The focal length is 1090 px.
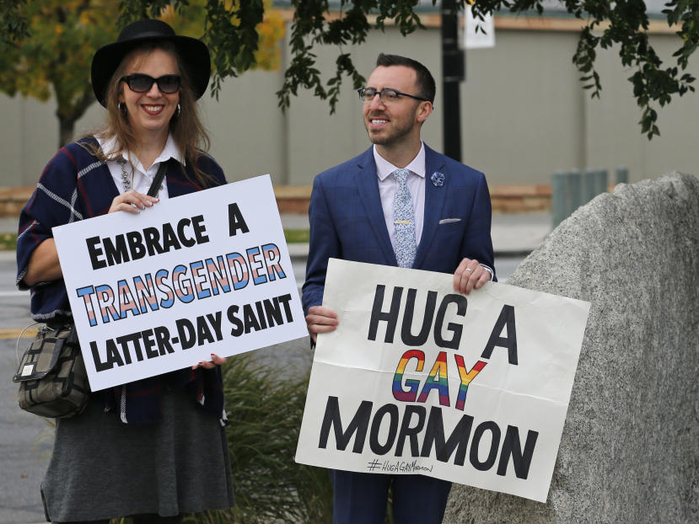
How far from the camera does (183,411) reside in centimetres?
314

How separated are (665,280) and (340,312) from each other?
4.71ft

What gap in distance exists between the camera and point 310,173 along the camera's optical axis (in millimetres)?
26096

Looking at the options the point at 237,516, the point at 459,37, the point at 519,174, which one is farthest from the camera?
the point at 519,174

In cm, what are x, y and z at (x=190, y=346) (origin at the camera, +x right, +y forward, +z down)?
(-46, 314, 25)

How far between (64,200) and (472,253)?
1.22 meters

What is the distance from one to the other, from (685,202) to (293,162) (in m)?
21.7

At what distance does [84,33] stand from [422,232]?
16241 mm

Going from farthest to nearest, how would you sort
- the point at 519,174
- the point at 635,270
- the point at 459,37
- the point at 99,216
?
1. the point at 519,174
2. the point at 459,37
3. the point at 635,270
4. the point at 99,216

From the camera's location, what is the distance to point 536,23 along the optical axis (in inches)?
1023

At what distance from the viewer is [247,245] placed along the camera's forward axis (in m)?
3.24

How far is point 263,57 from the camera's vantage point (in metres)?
20.2

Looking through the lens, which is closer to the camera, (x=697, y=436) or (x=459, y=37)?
(x=697, y=436)

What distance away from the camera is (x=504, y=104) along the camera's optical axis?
2723cm

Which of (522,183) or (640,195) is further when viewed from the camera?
(522,183)

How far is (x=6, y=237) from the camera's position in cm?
1952

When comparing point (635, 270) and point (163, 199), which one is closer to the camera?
point (163, 199)

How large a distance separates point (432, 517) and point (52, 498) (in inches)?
43.8

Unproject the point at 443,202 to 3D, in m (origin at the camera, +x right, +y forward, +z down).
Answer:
(0.29, 3.29, -0.18)

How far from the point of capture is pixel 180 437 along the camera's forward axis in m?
3.14

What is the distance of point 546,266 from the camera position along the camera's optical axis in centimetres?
363

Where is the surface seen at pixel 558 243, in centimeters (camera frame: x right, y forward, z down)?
(71, 367, -6)

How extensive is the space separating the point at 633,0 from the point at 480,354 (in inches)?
97.4
